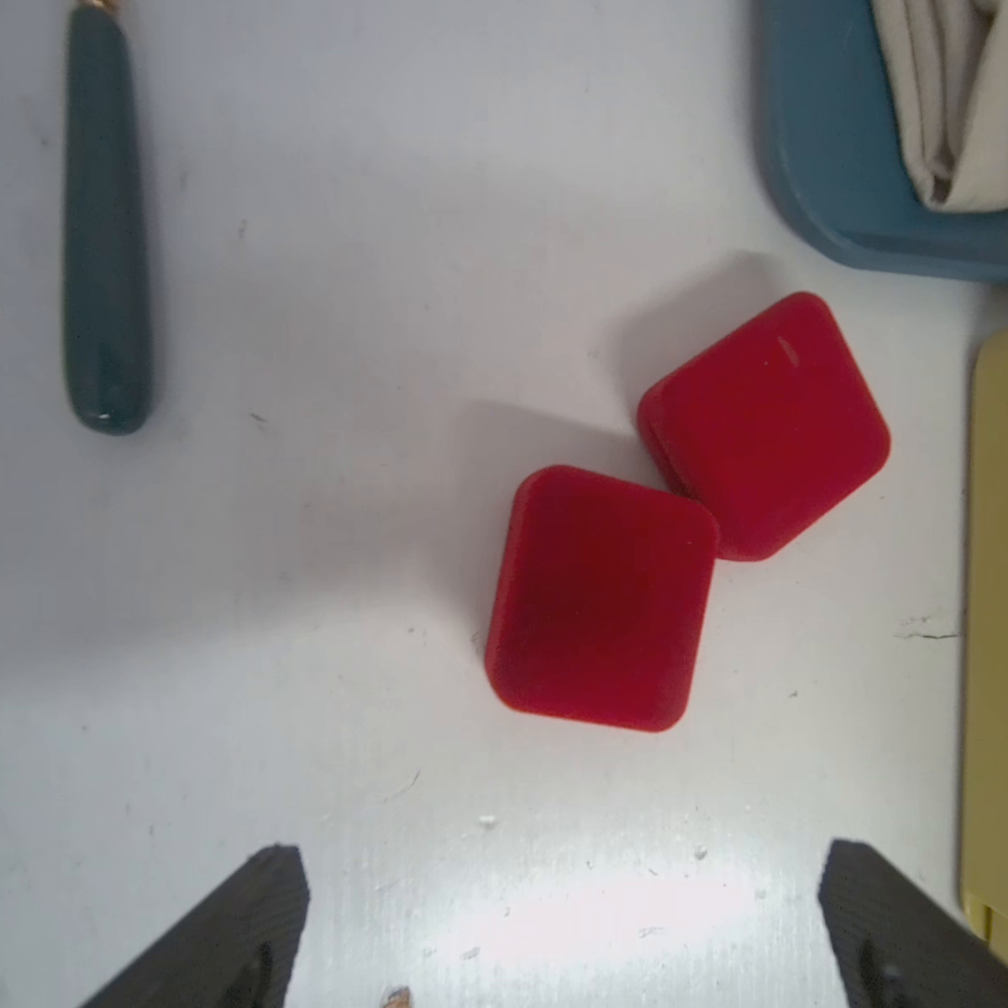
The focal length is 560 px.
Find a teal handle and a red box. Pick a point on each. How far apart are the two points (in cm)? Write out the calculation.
Teal handle: at (104, 225), depth ≈ 13.1 cm
Red box: at (765, 435), depth ≈ 16.3 cm
Offset across the image ≈ 17.2 cm
Depth offset = 16.3 - 13.1 = 3.2 cm
Straight-line distance = √(offset across the image² + depth offset²) = √(17.2² + 3.2²) = 17.5 cm
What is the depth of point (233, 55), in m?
0.148
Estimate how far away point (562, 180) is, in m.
0.169
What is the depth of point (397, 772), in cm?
15.9
